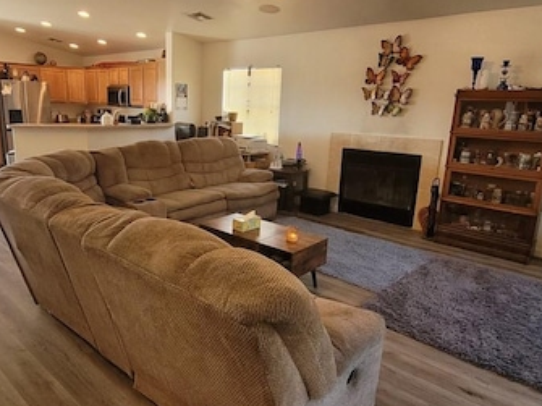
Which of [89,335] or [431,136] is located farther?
[431,136]

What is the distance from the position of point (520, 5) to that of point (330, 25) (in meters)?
1.86

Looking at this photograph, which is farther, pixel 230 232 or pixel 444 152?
pixel 444 152

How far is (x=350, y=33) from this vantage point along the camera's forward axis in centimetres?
509

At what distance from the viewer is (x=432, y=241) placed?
463 centimetres

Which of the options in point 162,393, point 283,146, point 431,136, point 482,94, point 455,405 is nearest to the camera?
point 162,393

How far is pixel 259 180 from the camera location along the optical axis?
512 cm

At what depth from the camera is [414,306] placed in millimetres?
3022

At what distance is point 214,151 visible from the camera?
5.02 meters

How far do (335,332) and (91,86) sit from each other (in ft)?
26.3

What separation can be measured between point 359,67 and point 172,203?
282 centimetres

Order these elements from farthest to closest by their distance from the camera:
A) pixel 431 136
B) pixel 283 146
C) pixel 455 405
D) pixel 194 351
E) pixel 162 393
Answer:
pixel 283 146 > pixel 431 136 > pixel 455 405 > pixel 162 393 > pixel 194 351

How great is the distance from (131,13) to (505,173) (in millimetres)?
4603

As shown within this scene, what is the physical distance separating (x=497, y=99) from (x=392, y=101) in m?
1.11

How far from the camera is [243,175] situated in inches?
202

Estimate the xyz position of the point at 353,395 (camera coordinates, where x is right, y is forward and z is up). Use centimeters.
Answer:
(30, 164, -73)

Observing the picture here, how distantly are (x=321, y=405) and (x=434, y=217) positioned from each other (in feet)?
12.1

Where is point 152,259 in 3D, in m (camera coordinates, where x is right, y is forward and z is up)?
(-0.37, 1.25, -0.18)

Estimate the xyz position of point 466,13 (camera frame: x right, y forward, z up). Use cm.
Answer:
(190, 437, 188)

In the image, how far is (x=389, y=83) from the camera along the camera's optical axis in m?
4.96

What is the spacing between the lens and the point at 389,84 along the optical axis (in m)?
4.97

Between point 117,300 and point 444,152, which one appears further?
point 444,152

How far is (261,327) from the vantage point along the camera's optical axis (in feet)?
3.43
